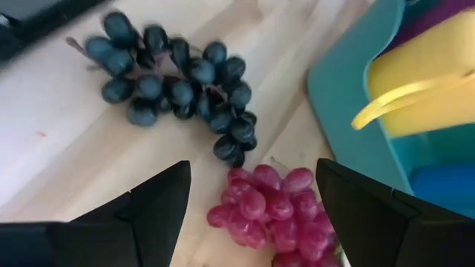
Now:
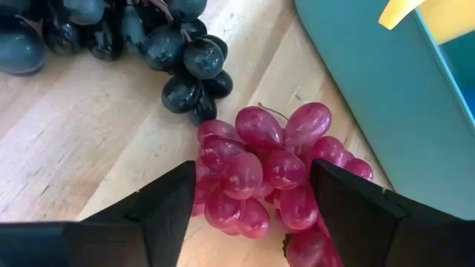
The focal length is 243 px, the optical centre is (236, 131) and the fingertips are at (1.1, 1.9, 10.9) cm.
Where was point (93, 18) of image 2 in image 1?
[186, 102]
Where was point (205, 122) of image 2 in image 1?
[235, 168]
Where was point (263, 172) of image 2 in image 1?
[266, 206]
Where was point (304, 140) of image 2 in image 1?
[294, 190]
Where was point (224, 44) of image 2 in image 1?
[255, 116]
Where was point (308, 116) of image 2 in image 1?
[297, 176]
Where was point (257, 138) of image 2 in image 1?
[265, 184]
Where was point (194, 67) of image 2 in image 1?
[236, 135]
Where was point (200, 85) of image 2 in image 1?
[237, 145]
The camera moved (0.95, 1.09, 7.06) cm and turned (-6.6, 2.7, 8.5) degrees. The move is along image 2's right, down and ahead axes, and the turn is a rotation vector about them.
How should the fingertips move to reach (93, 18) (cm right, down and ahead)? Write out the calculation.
In image 1: (186, 102)
Lens distortion: small
With the camera's turn undone = (186, 102) rotated by (6.6, -2.7, -8.5) degrees = (167, 82)
Shift in x = 167 - 93 = 74 px
Pixels from centre = 167 - 236 = -69 px
Depth = (focal length · move right - pixels from centre · move ahead) / shift = (243 · 0.95 - (-69) · 7.06) / 74 = (230.85 - (-487.14)) / 74 = 717.99 / 74 = 9.7 cm
Right of the camera = (x - centre x) · depth / focal length = (93 - 236) · 9.7 / 243 = -5.7 cm
Down from the camera = (y - centre y) · depth / focal length = (18 - 131) · 9.7 / 243 = -4.5 cm
From the fingertips = (right, down, depth) - fingertips = (-5.7, -4.5, 9.7) - (1.1, 1.9, 10.9) = (-6.8, -6.4, -1.2) cm
Between the fingers? no
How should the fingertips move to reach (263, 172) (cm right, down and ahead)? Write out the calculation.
In image 1: (266, 206)
Lens distortion: small
With the camera's turn undone = (266, 206) rotated by (6.6, -2.7, -8.5) degrees = (262, 172)
Shift in x = 262 - 263 = -1 px, too small to triangulate
Depth by eye ≈ 9.9 cm
Right of the camera = (x - centre x) · depth / focal length = (263 - 236) · 9.9 / 243 = 1.1 cm
Down from the camera = (y - centre y) · depth / focal length = (172 - 131) · 9.9 / 243 = 1.7 cm
From the fingertips = (right, down, depth) - fingertips = (1.1, 1.7, 9.9) - (1.1, 1.9, 10.9) = (0.0, -0.2, -1.0) cm
Between the fingers? yes
